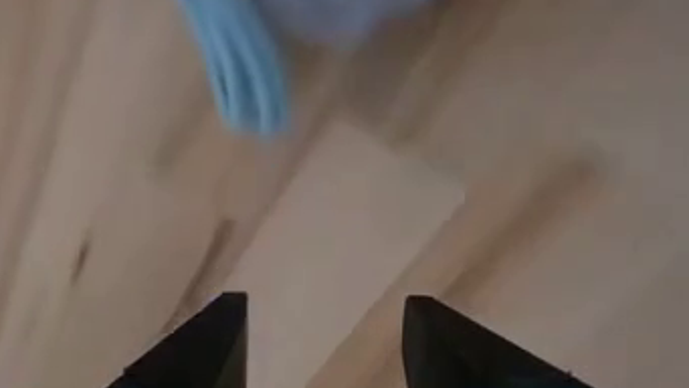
Query: Can you tell if the surface at (411, 241) is more than 0.3 m away from the camera?
A) Yes
B) No
Result: B) No
Query: Quick one: depth of the surface at (77, 186)?
A) 0.393 m
B) 0.208 m
Result: B) 0.208 m
Query: how far away is the surface at (1, 152) from the camera in this shot
A) 0.208 m
B) 0.437 m
Result: A) 0.208 m
Query: What is the depth value of the surface at (580, 231)?
A) 0.177 m
B) 0.091 m
Result: A) 0.177 m
